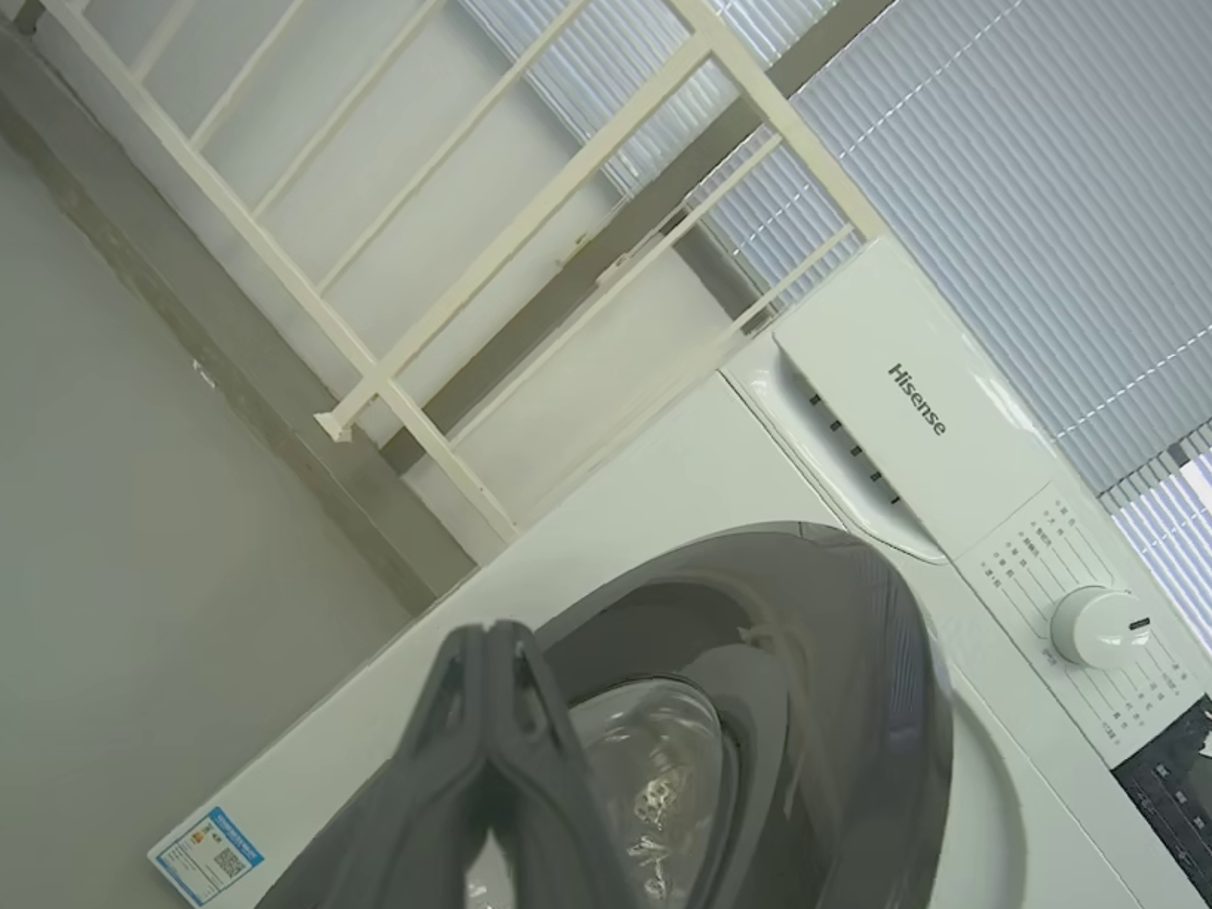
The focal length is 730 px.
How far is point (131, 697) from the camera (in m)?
0.761
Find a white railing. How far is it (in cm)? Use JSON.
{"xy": [711, 46], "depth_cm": 96.4}
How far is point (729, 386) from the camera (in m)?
0.452
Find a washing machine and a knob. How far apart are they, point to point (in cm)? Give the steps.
Washing machine: at (1140, 857), depth ~ 47.8 cm
Knob: at (1099, 625), depth ~ 44.2 cm
Gap across the image ~ 17.9 cm
Depth gap = 47.8 - 44.2 = 3.6 cm
Total distance = sqrt(gap across the image**2 + depth gap**2) = sqrt(17.9**2 + 3.6**2) = 18.3 cm
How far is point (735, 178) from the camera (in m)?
1.070
